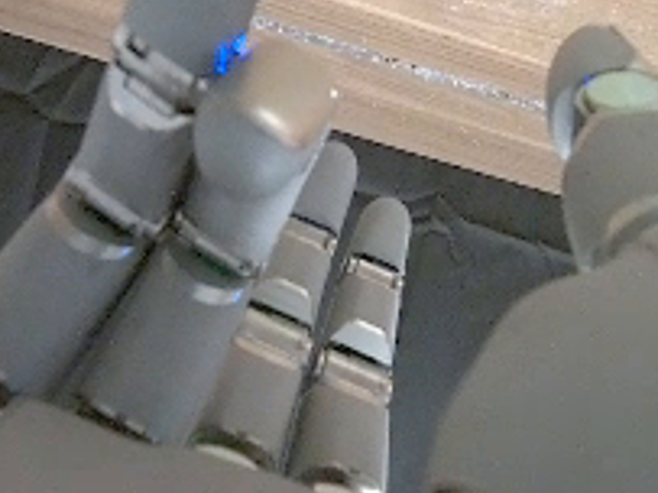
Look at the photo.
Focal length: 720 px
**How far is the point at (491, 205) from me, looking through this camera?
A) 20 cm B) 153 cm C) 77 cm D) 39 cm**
C) 77 cm

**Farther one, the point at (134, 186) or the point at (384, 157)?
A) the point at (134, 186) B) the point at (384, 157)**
B) the point at (384, 157)

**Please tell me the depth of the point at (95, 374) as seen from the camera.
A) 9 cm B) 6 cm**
A) 9 cm

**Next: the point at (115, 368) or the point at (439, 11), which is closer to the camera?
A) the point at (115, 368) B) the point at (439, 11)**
A) the point at (115, 368)

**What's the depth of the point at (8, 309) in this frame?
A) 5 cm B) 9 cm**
B) 9 cm

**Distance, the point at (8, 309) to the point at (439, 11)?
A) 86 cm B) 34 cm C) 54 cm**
B) 34 cm

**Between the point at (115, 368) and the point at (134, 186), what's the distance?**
2 cm.

